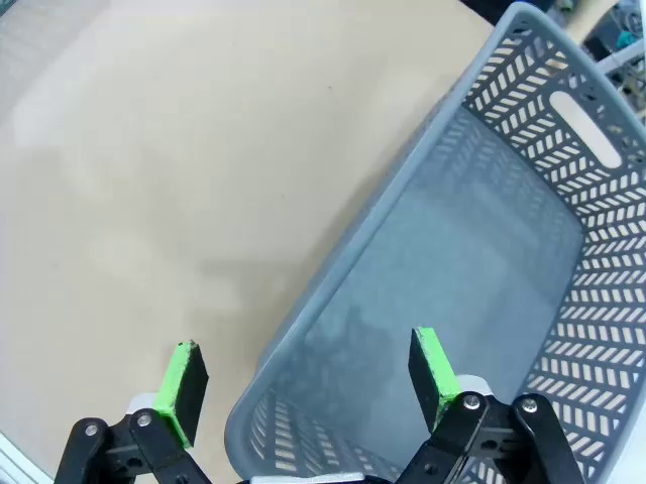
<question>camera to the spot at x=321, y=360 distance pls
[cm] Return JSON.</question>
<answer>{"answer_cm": 24.5}</answer>
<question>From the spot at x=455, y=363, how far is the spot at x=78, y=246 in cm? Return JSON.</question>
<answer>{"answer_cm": 29.6}</answer>
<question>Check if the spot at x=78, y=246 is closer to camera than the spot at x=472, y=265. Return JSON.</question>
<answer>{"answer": true}</answer>
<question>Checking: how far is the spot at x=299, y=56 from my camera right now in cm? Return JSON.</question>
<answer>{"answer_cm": 27.2}</answer>
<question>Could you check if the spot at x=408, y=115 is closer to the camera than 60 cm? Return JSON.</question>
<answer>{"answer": true}</answer>
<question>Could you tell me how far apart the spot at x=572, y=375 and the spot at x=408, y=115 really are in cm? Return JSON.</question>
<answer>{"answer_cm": 25.0}</answer>
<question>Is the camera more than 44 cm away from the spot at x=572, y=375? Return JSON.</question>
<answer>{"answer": false}</answer>
